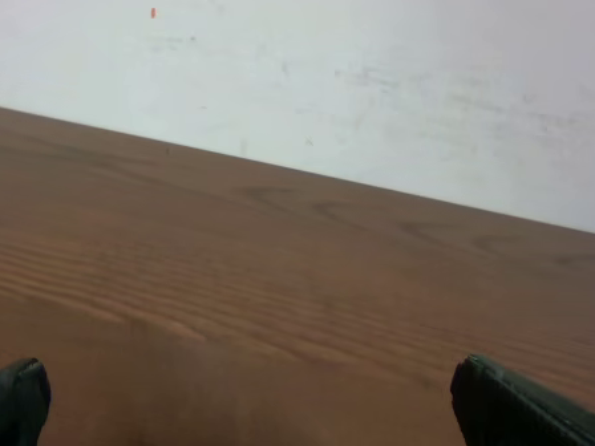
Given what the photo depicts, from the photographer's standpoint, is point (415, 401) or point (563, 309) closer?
point (415, 401)

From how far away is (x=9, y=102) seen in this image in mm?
580

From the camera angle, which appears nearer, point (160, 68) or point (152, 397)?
point (152, 397)

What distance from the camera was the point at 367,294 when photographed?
41.7 cm

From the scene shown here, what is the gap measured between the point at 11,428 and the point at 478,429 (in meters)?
0.092

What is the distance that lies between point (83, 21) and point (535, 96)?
1.898 ft

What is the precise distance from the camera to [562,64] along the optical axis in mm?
548

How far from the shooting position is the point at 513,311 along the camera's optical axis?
0.452 metres

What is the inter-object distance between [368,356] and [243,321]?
103 mm

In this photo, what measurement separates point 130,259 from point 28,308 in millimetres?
96

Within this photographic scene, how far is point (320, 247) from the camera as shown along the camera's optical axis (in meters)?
0.466

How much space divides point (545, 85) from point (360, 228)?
0.956 ft

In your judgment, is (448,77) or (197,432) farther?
(448,77)

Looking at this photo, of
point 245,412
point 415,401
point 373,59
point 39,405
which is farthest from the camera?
point 373,59

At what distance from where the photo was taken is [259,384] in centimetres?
29.8

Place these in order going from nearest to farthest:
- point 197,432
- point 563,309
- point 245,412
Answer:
point 197,432 → point 245,412 → point 563,309

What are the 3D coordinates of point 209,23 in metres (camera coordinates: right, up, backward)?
(-0.110, 0.247, -0.526)

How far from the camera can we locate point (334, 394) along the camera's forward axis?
307 millimetres

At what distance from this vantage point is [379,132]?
1.946 ft

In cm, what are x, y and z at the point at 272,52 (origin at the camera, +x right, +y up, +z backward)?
(-3.2, 21.5, -54.4)

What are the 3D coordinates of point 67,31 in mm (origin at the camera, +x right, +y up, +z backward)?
(-299, 250, -531)

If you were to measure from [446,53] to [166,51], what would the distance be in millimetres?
349

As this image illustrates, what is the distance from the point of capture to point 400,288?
43.8 cm
